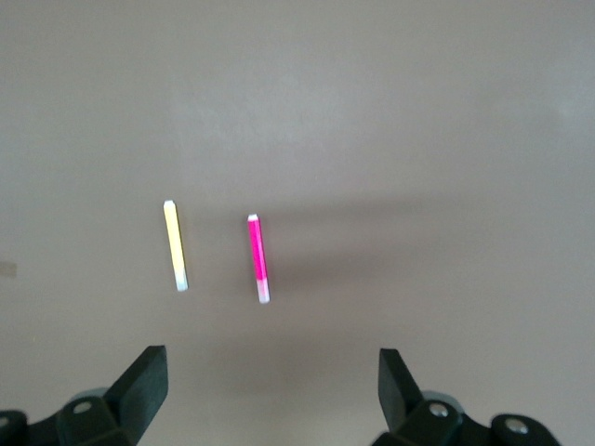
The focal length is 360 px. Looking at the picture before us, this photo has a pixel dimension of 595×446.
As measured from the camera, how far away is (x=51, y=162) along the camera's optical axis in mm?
506

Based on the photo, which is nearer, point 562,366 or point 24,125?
point 24,125

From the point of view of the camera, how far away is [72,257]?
20.79 inches

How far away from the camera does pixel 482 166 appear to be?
1.719 feet

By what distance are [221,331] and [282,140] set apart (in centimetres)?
30.2

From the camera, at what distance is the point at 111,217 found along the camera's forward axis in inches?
20.50

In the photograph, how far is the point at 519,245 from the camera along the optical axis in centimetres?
54.4

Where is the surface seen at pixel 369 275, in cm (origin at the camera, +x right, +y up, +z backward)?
(10.6, -7.7, -54.6)

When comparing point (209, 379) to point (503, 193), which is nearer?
point (503, 193)

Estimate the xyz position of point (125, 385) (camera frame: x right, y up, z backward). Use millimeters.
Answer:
(-58, -53, -118)

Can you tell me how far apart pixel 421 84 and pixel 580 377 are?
53.6 centimetres

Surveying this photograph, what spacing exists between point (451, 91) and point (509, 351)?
0.416 metres

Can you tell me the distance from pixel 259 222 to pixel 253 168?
79 millimetres

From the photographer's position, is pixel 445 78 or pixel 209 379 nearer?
pixel 445 78

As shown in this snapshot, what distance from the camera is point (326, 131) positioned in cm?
51.0

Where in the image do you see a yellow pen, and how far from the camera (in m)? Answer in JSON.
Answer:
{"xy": [175, 245], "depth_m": 0.524}

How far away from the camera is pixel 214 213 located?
1.725 feet

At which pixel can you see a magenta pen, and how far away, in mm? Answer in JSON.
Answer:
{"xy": [260, 257], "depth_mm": 528}

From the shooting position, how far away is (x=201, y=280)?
540 millimetres
